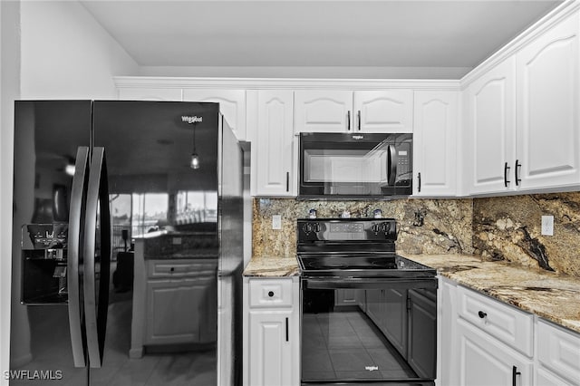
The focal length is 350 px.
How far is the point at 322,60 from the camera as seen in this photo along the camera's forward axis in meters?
2.69

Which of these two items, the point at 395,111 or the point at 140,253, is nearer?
the point at 140,253

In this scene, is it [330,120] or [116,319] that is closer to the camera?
[116,319]

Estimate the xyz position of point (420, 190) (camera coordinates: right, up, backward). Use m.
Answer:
(0.92, 0.02, -2.44)

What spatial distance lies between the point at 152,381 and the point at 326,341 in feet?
3.36

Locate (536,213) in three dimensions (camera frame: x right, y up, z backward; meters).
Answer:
(1.50, -0.12, -2.11)

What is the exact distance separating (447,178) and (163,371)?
2.11 metres

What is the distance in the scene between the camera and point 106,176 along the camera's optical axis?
132cm

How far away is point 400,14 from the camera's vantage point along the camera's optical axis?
2051 millimetres

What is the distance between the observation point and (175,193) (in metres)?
1.34

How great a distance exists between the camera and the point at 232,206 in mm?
1838

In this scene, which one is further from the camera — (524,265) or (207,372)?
(524,265)

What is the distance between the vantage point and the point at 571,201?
189 centimetres

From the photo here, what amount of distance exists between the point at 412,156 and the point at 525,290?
41.2 inches

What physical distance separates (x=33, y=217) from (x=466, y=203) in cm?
278

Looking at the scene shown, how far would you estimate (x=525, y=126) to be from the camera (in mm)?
1794

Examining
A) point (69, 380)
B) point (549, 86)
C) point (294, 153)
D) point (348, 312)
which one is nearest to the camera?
point (69, 380)

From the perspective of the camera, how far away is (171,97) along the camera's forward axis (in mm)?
2402

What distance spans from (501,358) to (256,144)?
181 centimetres

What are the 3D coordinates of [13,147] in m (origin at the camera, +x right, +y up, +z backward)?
(-1.13, 0.19, -1.41)

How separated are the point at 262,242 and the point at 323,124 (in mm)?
1014

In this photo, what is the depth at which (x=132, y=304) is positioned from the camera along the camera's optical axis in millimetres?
1324

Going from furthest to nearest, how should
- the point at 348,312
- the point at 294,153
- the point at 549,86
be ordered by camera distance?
1. the point at 294,153
2. the point at 348,312
3. the point at 549,86
